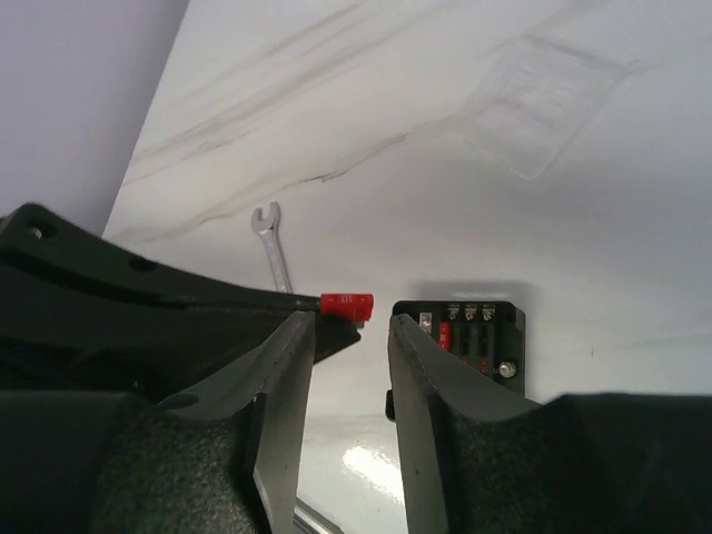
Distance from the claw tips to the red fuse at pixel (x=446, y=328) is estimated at 16.1cm.
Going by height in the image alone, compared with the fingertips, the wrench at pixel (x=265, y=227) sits higher.
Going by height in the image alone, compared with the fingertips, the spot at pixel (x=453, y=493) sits lower.
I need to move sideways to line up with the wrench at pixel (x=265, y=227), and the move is 9.2cm left.
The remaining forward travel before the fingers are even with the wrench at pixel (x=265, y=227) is 24.2cm.
